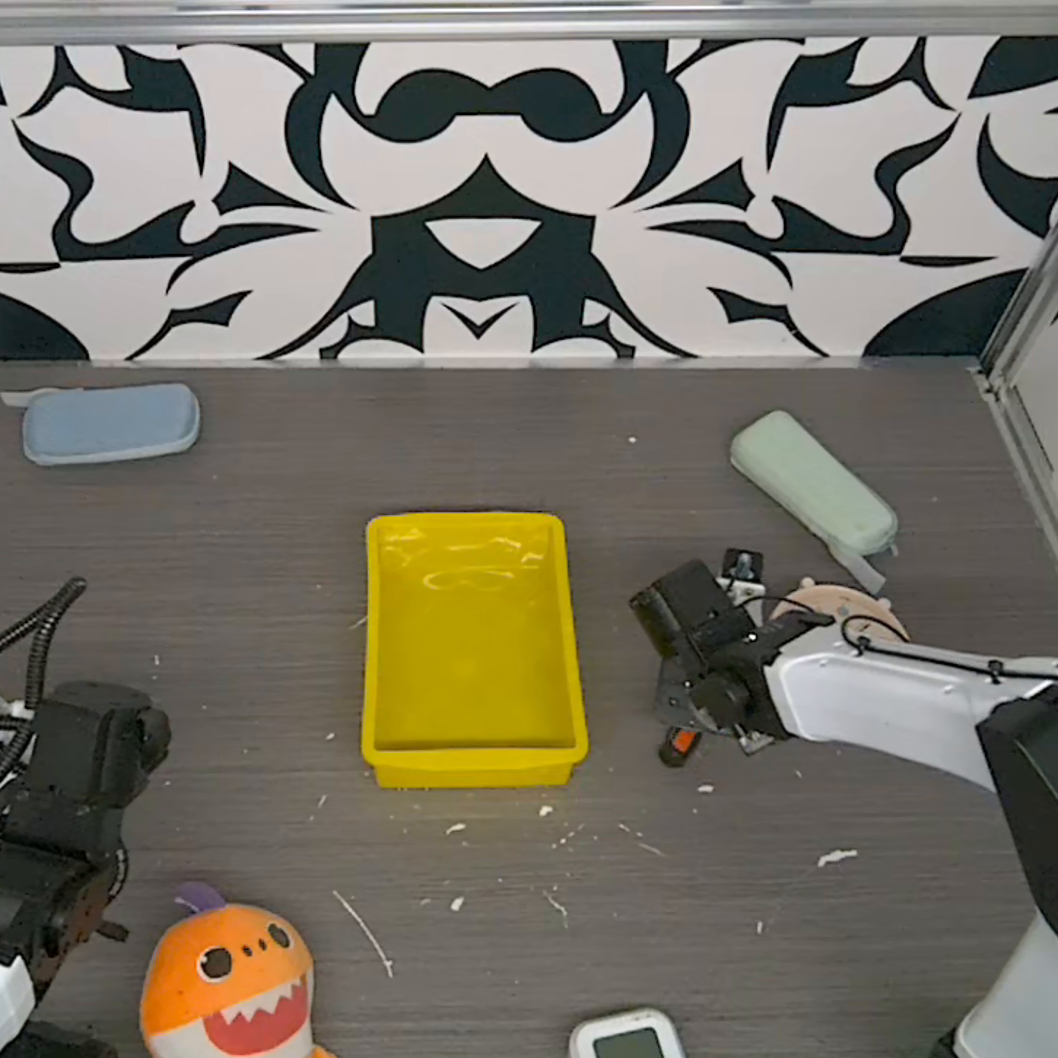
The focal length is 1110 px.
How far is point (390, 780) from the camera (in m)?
0.913
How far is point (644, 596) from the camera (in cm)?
80.0
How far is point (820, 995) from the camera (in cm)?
81.9
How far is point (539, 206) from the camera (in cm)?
112.7
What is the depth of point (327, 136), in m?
1.062
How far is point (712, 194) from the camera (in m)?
1.106
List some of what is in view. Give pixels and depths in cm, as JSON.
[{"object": "orange shark plush toy", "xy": [226, 998], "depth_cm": 73.4}, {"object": "green pencil case", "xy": [839, 510], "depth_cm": 108.5}, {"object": "yellow plastic bin", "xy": [472, 673], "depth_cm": 100.4}]
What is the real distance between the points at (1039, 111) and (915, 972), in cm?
77.6
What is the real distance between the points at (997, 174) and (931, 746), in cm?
74.4
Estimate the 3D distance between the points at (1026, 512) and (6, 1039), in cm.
104.5
